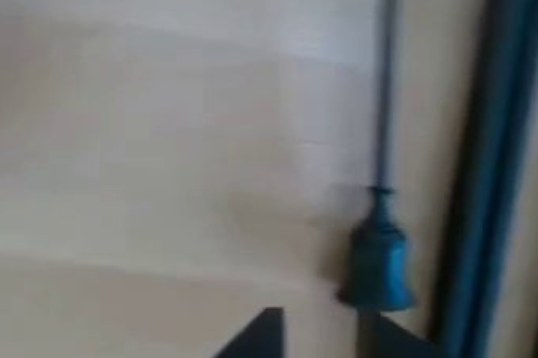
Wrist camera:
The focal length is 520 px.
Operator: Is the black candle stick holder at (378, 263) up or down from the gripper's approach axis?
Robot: It's down.
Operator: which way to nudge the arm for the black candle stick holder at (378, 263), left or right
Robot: Right for the black candle stick holder at (378, 263).
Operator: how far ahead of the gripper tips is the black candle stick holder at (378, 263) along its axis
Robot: 86 millimetres in the pointing direction.
